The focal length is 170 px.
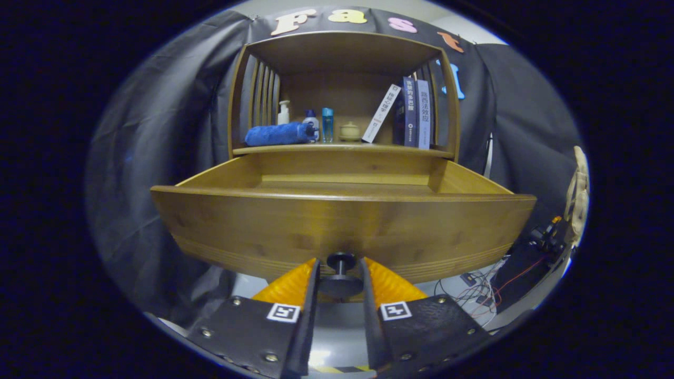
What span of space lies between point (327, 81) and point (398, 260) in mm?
731

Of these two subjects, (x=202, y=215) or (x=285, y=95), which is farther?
(x=285, y=95)

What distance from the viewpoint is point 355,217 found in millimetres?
138

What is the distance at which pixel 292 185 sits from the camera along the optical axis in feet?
1.449

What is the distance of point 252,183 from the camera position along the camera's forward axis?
400mm

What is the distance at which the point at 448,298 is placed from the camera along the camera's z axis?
63 millimetres

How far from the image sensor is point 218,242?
0.515 feet

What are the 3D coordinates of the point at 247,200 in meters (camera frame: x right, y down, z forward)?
(-0.080, 0.004, 0.134)

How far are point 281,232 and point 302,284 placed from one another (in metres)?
0.060

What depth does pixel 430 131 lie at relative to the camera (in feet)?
1.390

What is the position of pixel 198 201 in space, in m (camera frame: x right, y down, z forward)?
(-0.151, 0.007, 0.137)

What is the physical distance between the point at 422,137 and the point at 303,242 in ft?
1.469

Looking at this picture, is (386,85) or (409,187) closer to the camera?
(409,187)

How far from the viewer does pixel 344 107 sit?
59.5 cm

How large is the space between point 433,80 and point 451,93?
0.421 ft

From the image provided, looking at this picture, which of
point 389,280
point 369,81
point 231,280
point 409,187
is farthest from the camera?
point 231,280

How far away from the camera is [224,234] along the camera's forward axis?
0.151 m

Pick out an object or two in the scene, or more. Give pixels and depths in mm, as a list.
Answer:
- small lidded jar (349,131): 537 mm
- countertop (295,149): 344 mm
- wooden cabinet (239,95): 297 mm
- white pump bottle (283,112): 521 mm
- rolled blue towel (277,134): 370 mm
